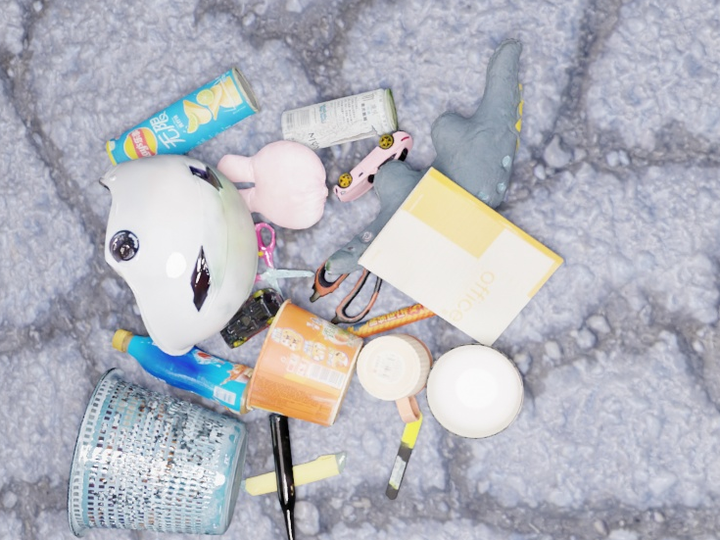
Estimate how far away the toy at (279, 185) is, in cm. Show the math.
Opposite edges: (217, 169), (324, 169)
Physical size ≈ 14.3 cm
Size in the image = 324 - 217 = 107 px
Focal length ≈ 900 px
Depth = focal length * physical size / size in the image = 900 * 14.3 / 107 = 120.3 cm
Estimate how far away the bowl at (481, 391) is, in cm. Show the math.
Opposite edges: (426, 390), (524, 390)
Physical size ≈ 12.2 cm
Size in the image = 524 - 426 = 98 px
Depth = focal length * physical size / size in the image = 900 * 12.2 / 98 = 112.0 cm
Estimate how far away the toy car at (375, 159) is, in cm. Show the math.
Opposite edges: (338, 199), (408, 133)
Physical size ≈ 12.5 cm
Size in the image = sqrt((408 - 338)^2 + (199 - 133)^2) = 96 px
Depth = focal length * physical size / size in the image = 900 * 12.5 / 96 = 117.2 cm
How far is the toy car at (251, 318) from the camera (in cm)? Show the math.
Opposite edges: (276, 290), (229, 347)
Physical size ≈ 10.0 cm
Size in the image = sqrt((276 - 229)^2 + (347 - 290)^2) = 74 px
Depth = focal length * physical size / size in the image = 900 * 10.0 / 74 = 121.6 cm
